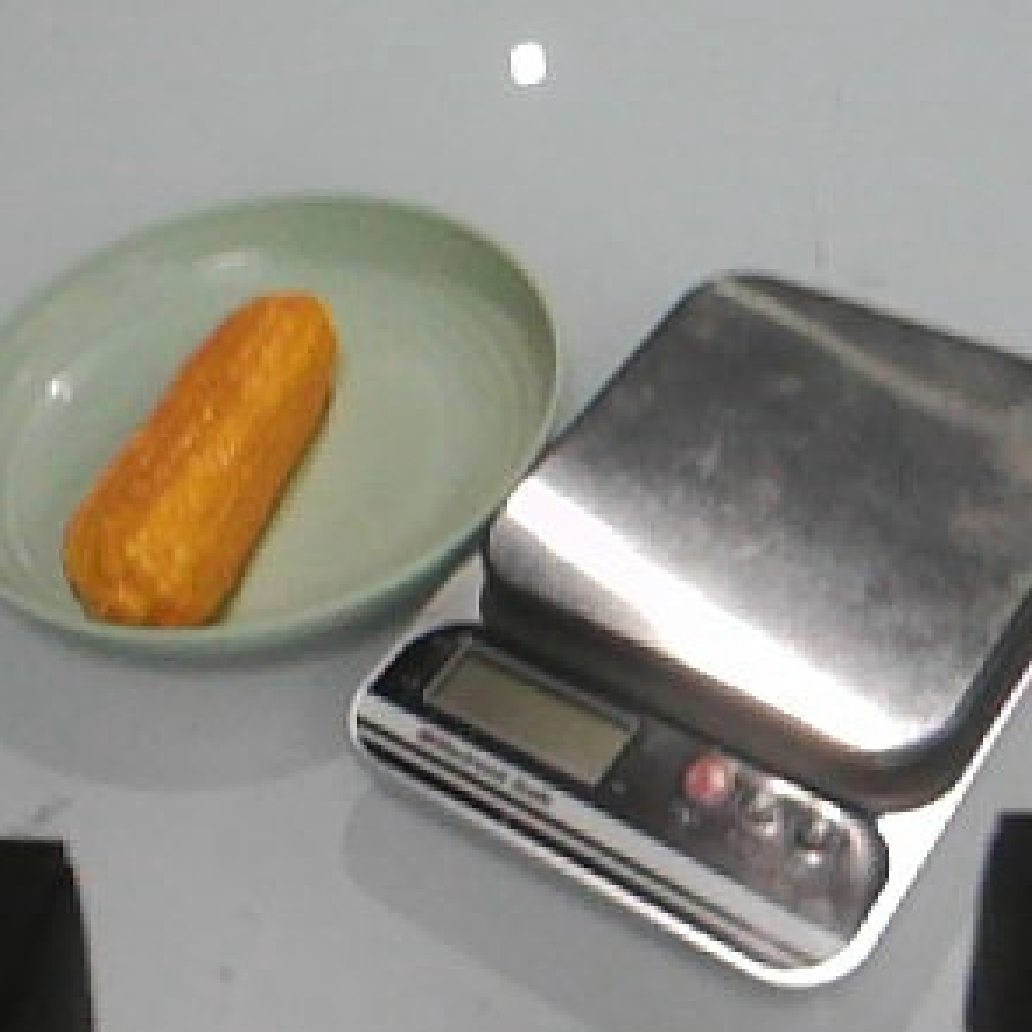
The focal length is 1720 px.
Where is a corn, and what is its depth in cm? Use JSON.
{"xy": [162, 536], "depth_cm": 47.0}
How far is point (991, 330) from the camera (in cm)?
55.5
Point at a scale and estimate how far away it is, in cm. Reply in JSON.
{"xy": [736, 641], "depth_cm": 42.6}
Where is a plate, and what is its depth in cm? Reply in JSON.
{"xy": [442, 407], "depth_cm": 54.7}
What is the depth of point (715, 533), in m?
0.45
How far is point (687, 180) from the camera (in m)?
0.64
